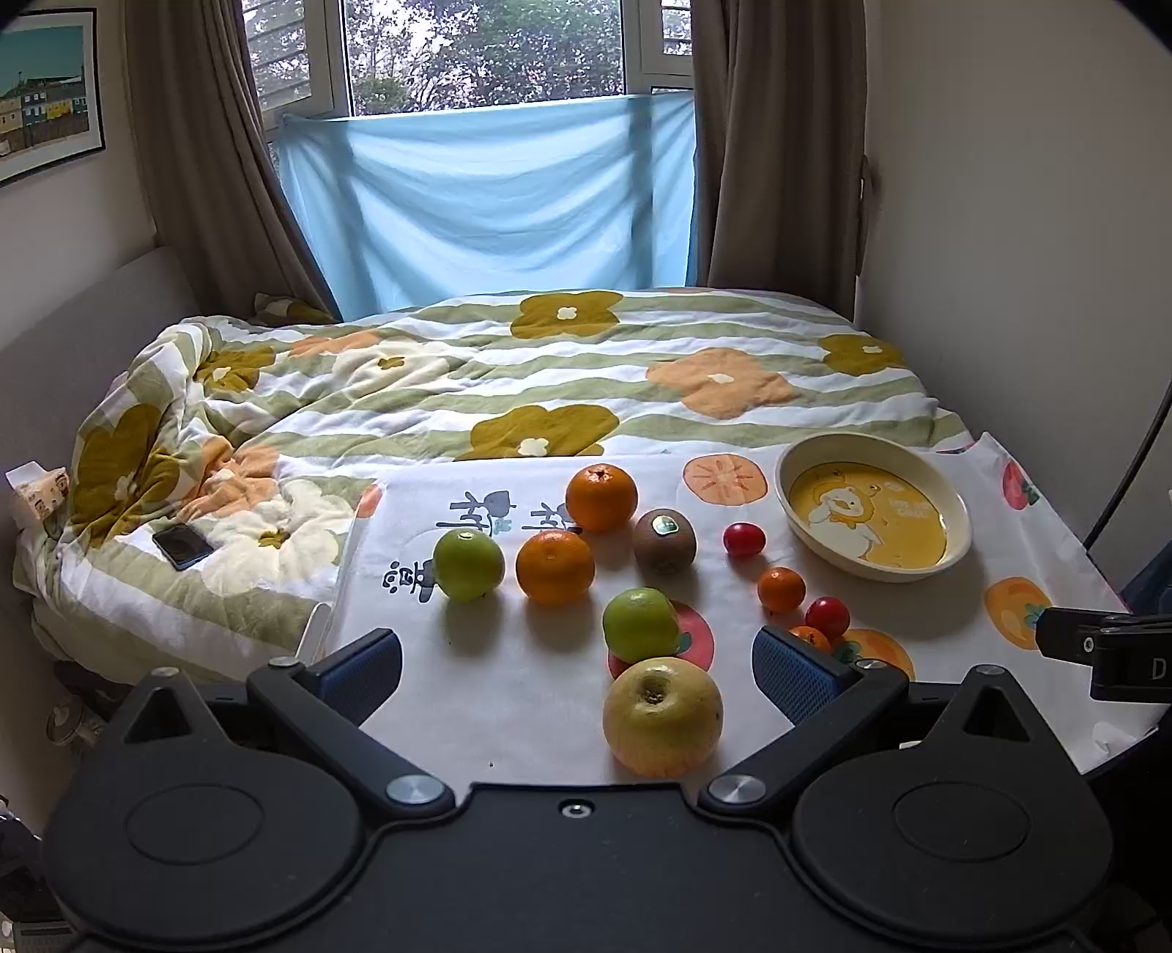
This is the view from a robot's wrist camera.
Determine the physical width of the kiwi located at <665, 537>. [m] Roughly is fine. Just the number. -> 0.05
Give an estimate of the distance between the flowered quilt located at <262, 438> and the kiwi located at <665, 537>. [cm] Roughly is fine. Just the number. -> 94
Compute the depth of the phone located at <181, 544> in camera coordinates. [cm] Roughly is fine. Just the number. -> 75
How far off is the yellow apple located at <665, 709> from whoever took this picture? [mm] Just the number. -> 279
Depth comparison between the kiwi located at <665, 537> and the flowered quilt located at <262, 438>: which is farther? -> flowered quilt
